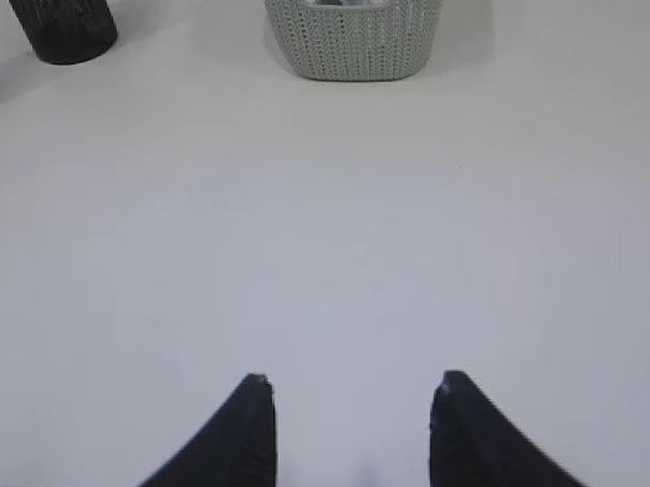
left/right shift for the green woven basket at [354, 31]: right 1.2 centimeters
forward reach from the fingertips to the green woven basket at [354, 31]: 41.5 centimeters
vertical aim offset for the green woven basket at [354, 31], gripper frame: up 3.9 centimeters
